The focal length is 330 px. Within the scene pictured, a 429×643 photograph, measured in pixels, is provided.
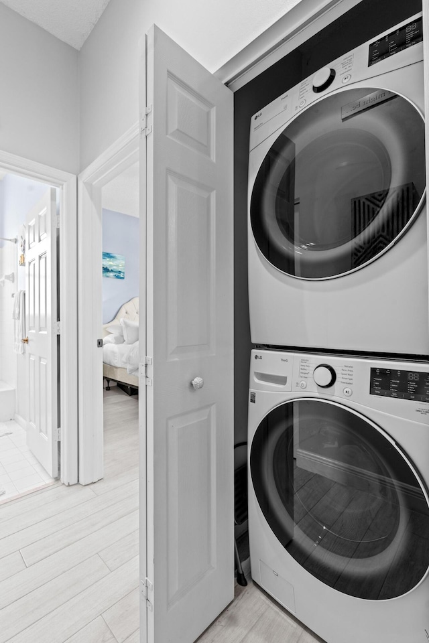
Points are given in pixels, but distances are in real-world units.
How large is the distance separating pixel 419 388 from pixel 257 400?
21.6 inches

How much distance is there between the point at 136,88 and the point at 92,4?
0.70m

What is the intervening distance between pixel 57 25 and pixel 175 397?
2.37 m

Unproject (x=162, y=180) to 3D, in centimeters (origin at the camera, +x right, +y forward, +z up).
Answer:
(-16, 100, 42)

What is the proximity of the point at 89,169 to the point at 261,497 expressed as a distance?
2006mm

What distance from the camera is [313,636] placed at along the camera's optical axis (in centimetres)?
113

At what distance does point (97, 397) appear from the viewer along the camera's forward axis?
224 centimetres

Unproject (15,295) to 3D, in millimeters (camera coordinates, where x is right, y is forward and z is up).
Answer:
(-2006, 3340, 267)

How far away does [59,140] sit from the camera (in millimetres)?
2098

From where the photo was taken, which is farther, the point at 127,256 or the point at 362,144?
the point at 127,256

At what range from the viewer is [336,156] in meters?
1.04

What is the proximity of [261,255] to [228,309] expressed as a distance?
240mm

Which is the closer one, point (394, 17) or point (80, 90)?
point (394, 17)

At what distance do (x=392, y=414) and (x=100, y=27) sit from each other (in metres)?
2.51

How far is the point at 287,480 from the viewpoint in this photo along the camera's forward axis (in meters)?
1.17

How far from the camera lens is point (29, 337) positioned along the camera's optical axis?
106 inches

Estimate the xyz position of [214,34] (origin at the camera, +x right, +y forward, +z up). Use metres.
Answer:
(0.00, 1.23, 1.07)

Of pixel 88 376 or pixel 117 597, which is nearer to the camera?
pixel 117 597

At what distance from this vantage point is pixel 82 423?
2.18 metres

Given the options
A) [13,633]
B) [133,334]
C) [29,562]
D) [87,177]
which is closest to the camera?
[13,633]

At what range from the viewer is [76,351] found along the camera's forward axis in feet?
7.14

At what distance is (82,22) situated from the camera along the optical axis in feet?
6.45

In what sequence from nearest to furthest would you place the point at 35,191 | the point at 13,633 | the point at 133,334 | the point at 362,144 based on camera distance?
the point at 362,144, the point at 13,633, the point at 35,191, the point at 133,334
